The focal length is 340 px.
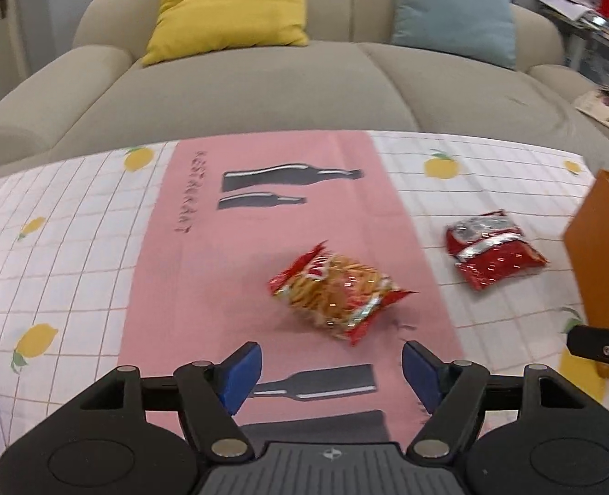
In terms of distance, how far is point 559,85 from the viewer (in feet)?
2.94

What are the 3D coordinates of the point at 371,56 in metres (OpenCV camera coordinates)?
(0.169, -0.520, 0.819)

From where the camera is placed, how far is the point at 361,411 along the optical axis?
0.737 ft

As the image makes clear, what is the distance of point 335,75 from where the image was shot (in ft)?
2.15

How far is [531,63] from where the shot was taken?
1.01 metres

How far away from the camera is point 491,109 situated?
0.61 meters

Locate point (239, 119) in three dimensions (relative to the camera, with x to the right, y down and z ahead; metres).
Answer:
(-0.107, -0.206, 0.524)

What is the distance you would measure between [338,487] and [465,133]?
24.45 inches

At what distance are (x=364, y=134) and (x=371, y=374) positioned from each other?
0.37 m

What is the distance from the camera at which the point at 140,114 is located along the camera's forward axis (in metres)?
0.55

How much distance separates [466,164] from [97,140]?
0.60 meters

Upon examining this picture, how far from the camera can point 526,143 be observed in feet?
1.79

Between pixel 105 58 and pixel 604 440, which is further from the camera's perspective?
pixel 105 58

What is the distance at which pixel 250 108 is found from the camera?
547mm

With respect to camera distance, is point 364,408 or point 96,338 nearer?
point 364,408

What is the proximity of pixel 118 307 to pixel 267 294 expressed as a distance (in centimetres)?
14.0

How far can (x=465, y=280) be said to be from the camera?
1.011 ft

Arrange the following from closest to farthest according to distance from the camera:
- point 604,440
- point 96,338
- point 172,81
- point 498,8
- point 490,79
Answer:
1. point 604,440
2. point 96,338
3. point 172,81
4. point 490,79
5. point 498,8

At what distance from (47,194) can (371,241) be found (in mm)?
457

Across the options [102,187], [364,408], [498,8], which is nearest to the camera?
[364,408]

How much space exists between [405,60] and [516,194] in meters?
0.57

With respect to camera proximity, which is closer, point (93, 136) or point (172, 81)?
point (93, 136)

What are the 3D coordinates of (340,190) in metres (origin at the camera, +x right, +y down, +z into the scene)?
(0.041, -0.066, 0.396)
